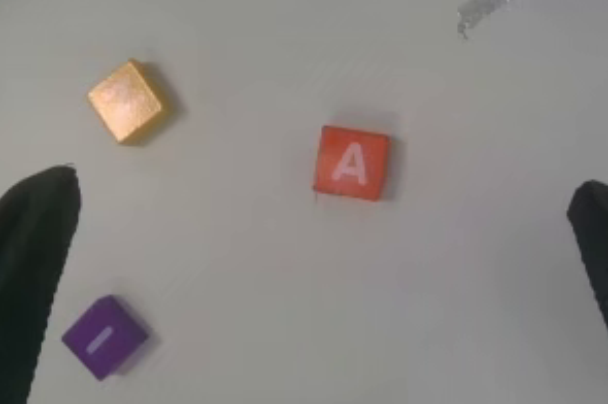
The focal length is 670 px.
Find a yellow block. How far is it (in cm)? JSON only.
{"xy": [126, 102], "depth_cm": 31.6}
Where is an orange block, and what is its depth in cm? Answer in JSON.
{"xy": [355, 149], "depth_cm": 29.8}
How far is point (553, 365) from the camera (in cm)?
30.4
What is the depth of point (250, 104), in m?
0.32
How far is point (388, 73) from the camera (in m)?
0.31
